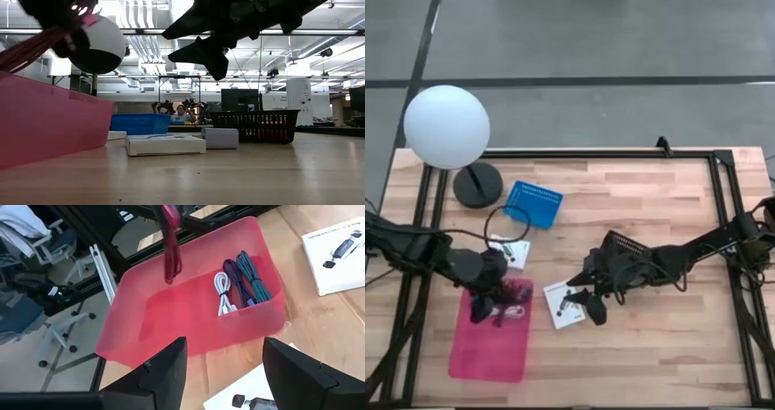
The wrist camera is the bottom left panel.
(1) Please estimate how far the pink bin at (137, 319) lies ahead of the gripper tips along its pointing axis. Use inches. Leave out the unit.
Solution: 10
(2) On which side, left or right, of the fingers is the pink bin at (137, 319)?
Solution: left
